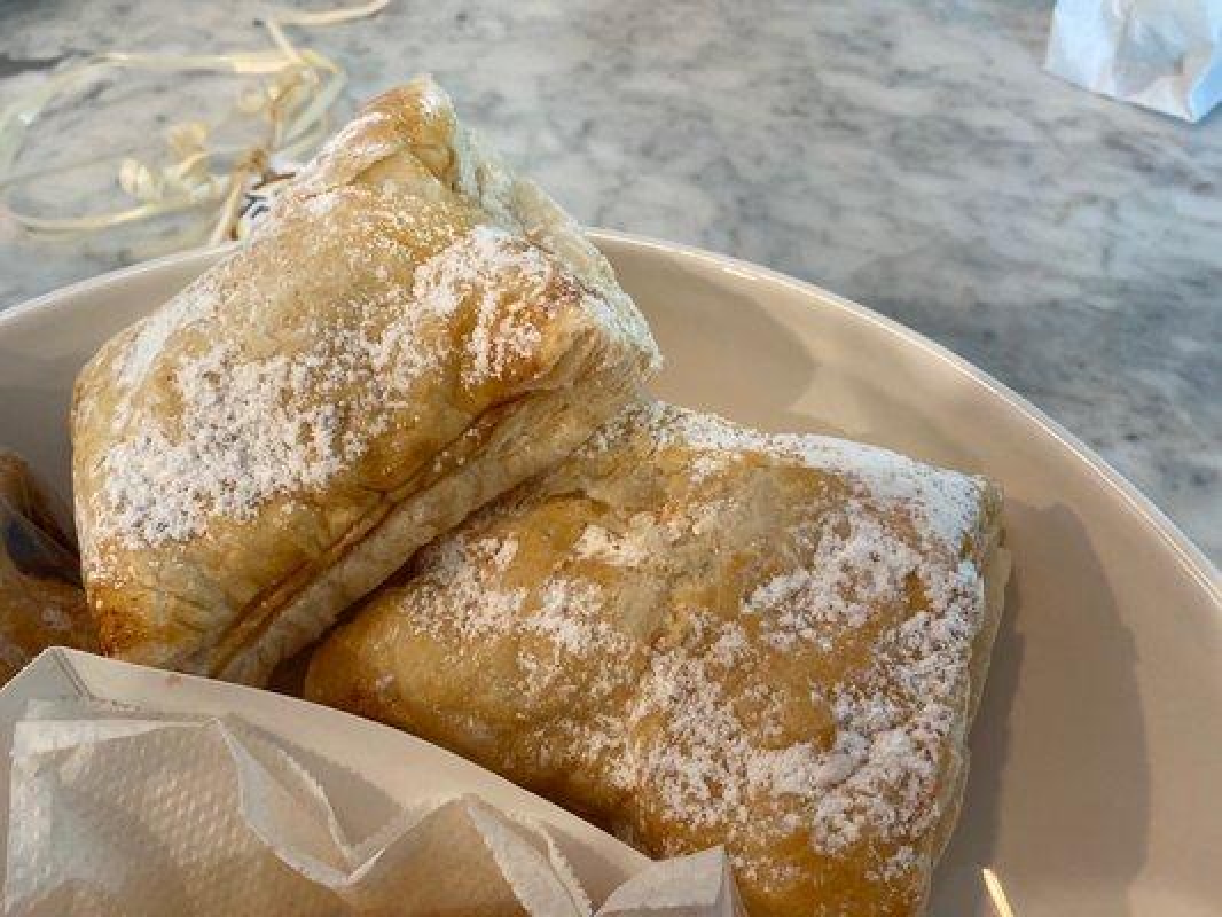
(1) Roughly how long would you say the golden pastry at (340, 395) is in centimetres?
Solution: Roughly 9.5 cm.
